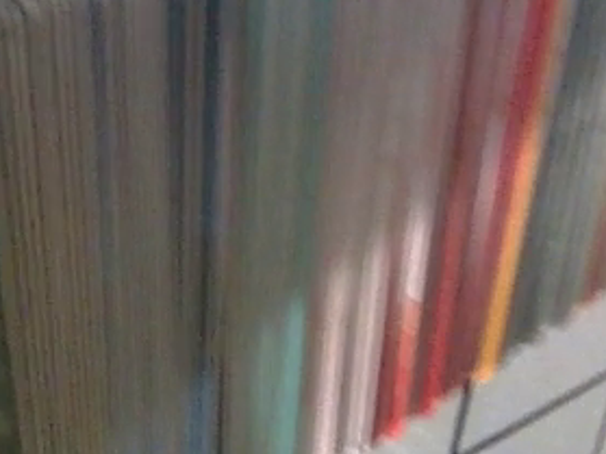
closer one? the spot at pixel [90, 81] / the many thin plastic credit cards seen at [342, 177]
It's the spot at pixel [90, 81].
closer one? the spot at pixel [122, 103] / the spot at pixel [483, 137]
It's the spot at pixel [122, 103].
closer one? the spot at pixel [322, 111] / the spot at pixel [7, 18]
It's the spot at pixel [7, 18].
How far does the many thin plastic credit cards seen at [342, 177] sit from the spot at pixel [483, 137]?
Roughly 2.7cm in a straight line.
